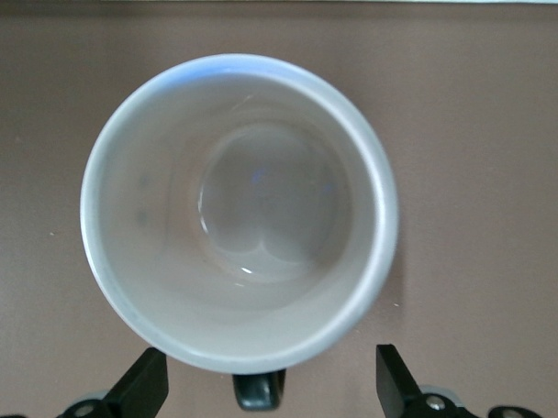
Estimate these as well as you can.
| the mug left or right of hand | left |
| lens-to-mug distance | 19.1 cm |
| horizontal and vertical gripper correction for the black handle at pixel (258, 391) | left: 0.4 cm, down: 0.0 cm |
